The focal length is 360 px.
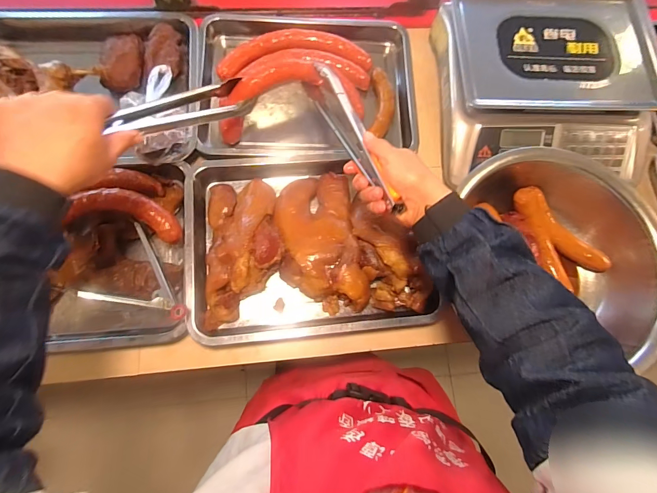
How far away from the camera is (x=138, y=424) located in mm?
1320

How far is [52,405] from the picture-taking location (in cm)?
117.7

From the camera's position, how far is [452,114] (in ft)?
1.962

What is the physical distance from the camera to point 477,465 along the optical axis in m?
0.345

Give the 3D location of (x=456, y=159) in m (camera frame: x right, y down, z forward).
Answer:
(0.214, -0.145, 0.604)

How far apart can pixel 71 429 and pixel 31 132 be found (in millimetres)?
1266

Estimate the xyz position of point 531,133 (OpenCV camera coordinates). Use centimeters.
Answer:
(33.4, -18.6, 59.6)

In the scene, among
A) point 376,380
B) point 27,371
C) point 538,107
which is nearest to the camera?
point 27,371

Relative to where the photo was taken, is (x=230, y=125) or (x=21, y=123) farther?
(x=230, y=125)

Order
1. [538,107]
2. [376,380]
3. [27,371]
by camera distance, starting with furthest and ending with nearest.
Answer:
[538,107]
[376,380]
[27,371]

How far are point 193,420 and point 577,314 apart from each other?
1.451 meters

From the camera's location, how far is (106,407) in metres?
1.283

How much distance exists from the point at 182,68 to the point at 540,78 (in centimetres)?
60.6

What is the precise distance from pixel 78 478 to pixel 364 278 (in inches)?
48.69

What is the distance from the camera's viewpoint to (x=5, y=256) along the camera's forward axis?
0.865ft

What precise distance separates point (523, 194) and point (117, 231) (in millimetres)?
632

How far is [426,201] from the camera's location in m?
0.402

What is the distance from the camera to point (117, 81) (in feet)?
2.009

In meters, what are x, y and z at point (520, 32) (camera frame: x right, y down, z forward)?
(0.320, -0.357, 0.602)

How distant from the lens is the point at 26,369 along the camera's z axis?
0.283m

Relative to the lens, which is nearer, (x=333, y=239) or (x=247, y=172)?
(x=333, y=239)

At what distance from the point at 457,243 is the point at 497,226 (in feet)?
0.147
